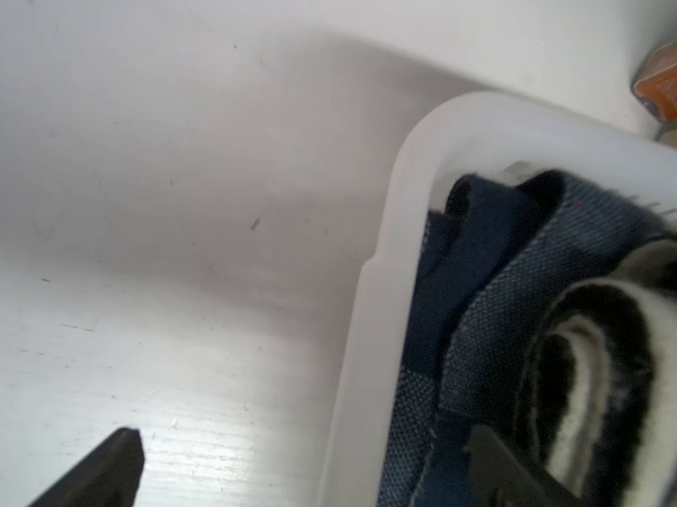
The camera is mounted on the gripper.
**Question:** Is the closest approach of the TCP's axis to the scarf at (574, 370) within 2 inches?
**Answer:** No.

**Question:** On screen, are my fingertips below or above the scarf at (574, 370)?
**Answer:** Below.

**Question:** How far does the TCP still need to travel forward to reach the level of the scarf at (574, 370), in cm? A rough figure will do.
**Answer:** Roughly 2 centimeters.

